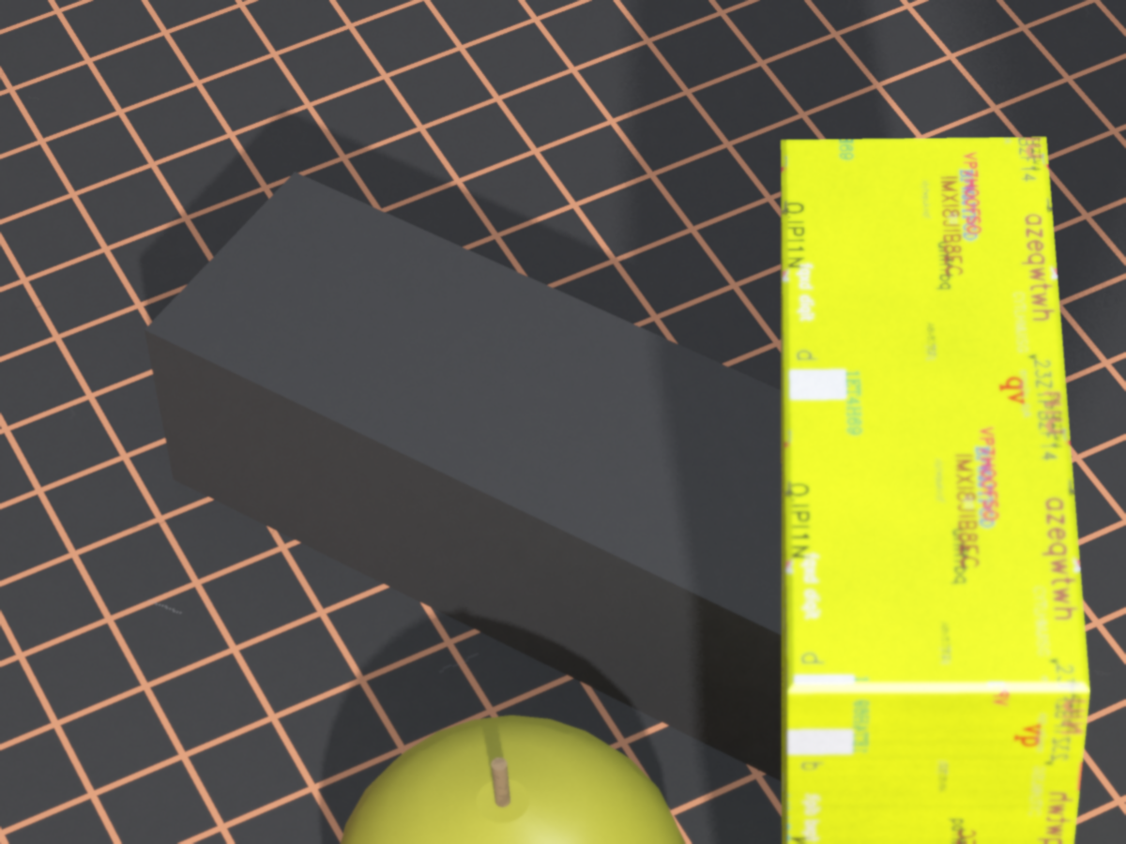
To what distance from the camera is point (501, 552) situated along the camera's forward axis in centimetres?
66.5

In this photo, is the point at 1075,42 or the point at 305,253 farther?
the point at 1075,42

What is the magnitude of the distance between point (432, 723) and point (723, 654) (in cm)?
6.2

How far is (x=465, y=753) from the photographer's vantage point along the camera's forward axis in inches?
23.82

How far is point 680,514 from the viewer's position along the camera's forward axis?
65.0 cm

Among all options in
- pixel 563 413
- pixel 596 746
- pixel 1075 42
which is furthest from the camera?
pixel 1075 42

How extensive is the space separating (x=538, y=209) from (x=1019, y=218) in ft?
0.81

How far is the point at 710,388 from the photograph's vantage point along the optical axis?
0.67 meters

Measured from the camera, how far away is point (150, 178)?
770 millimetres

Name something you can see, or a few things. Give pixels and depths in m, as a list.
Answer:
- block (491,455): 0.660 m

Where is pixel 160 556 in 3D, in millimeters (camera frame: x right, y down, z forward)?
(-76, 26, 704)

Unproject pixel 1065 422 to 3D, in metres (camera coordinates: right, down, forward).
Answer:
(0.067, 0.000, 0.499)

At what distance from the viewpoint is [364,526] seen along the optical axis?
0.69 metres

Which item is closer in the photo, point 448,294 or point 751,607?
point 751,607

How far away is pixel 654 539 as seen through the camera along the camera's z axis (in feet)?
2.12

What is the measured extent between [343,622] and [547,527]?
0.06 m

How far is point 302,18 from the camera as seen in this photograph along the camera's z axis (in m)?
0.80
